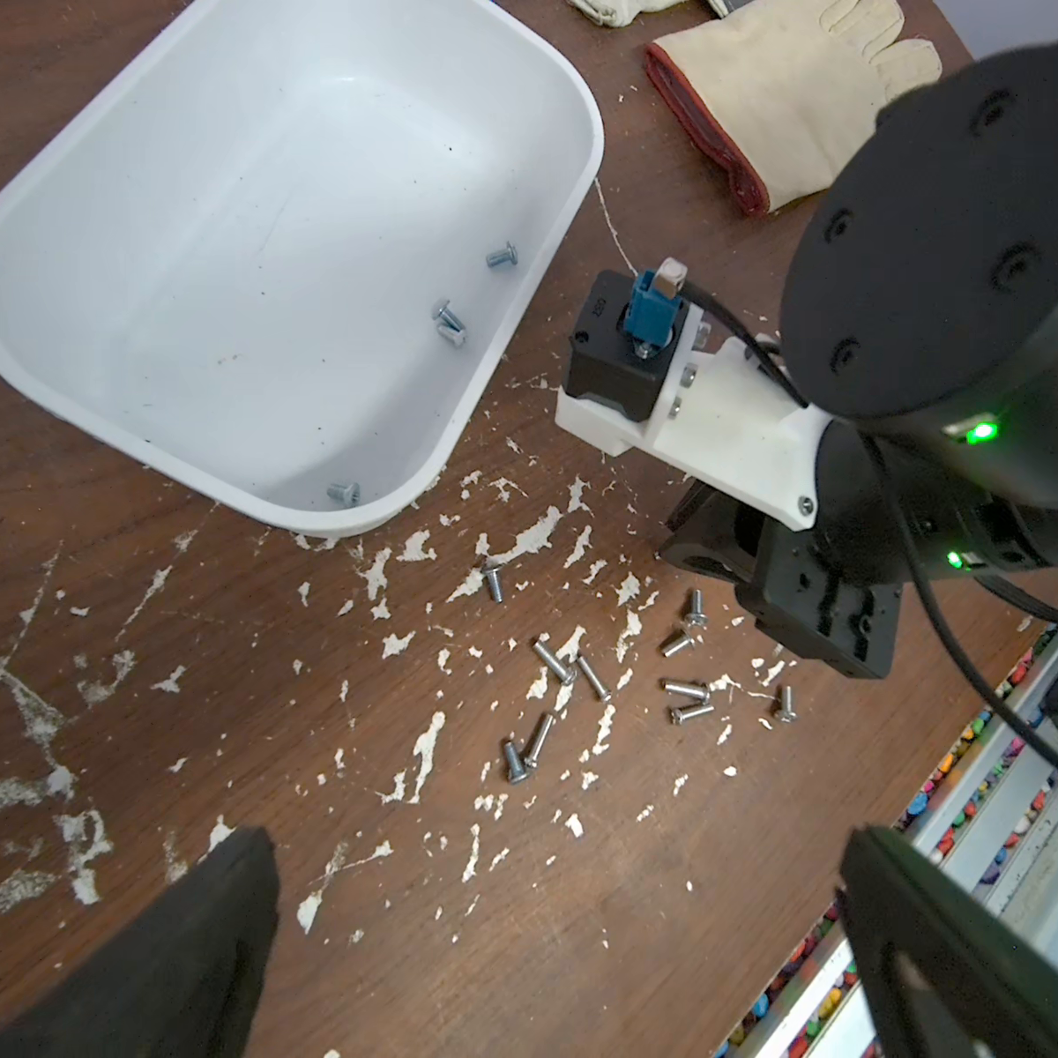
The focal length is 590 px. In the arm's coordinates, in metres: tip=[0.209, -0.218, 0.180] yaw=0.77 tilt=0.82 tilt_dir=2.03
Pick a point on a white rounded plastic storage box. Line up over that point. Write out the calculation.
White rounded plastic storage box: at (207, 270)
Going straight down, the gripper lands at: (431, 775)
Gap right in the image ≈ -0.111 m
Gap up in the image ≈ 0.201 m
Image right, in the arm's axes = (cos(yaw), sin(yaw)) = (cos(0.77), sin(0.77)) = (0.718, 0.696)
Image up, in the arm's axes = (-sin(yaw), cos(yaw)) = (-0.696, 0.718)
Move = gap right × image right + gap up × image up = -0.111 × (0.718, 0.696) + 0.201 × (-0.696, 0.718) = (-0.220, 0.067) m
New position = tip + move = (0.209, -0.218) + (-0.220, 0.067) = (-0.011, -0.151) m
Length of the move = √((-0.220)² + 0.067²) = 0.230 m
Lined up before moving (within 0.02 m)? 0.230 ≥ 0.02, so no
